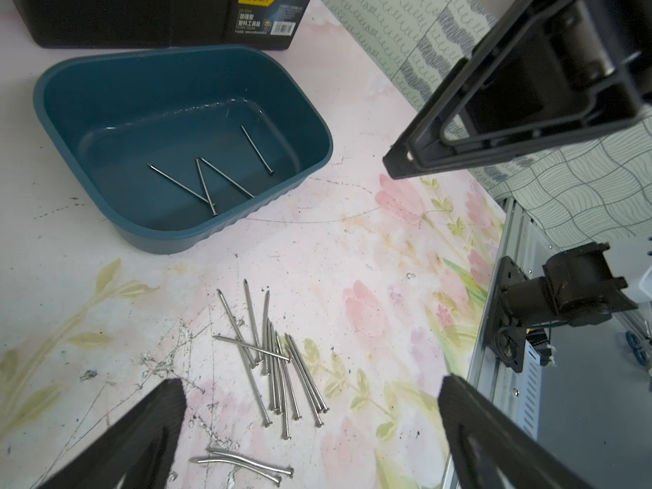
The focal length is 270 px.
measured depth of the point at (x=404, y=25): 61 centimetres
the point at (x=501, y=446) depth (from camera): 7 centimetres
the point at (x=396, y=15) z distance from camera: 60 centimetres
